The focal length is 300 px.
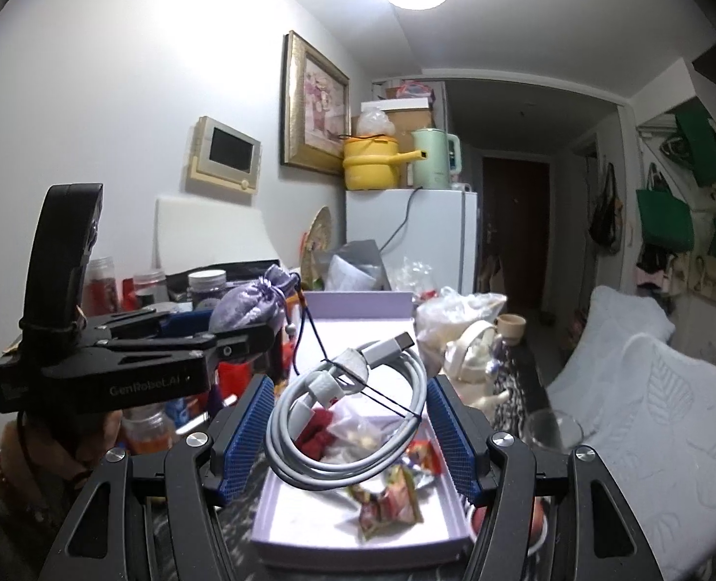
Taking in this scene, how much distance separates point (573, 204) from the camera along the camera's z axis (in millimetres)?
2610

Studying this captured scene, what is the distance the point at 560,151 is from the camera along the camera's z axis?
270.7 centimetres

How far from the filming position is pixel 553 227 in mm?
3182

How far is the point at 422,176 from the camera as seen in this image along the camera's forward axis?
1069mm

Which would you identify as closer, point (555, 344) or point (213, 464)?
point (213, 464)

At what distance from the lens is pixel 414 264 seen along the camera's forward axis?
86.3 centimetres

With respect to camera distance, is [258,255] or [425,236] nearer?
[258,255]

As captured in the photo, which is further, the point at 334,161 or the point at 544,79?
the point at 544,79

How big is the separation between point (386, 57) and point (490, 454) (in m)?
1.788

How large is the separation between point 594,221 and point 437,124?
1366 mm

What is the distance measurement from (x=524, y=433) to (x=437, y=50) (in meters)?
1.750

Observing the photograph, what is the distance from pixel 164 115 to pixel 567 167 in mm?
3750

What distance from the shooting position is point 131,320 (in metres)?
0.163

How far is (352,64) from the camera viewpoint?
1246 mm

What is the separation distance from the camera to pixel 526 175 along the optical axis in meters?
3.207

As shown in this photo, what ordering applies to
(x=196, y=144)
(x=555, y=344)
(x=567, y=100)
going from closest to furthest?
(x=196, y=144) < (x=567, y=100) < (x=555, y=344)

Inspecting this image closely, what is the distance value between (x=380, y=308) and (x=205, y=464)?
1.758 ft

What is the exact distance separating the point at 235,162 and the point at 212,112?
0.149 metres

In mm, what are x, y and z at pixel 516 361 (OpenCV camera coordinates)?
(423, 185, 706)

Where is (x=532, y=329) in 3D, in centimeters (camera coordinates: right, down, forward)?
(194.5, 41.6, 292.8)

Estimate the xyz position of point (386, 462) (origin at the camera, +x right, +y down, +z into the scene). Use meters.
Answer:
(0.011, 0.062, 0.096)

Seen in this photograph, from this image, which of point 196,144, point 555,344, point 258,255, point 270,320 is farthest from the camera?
point 555,344

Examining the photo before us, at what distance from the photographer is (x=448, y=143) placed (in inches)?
42.40
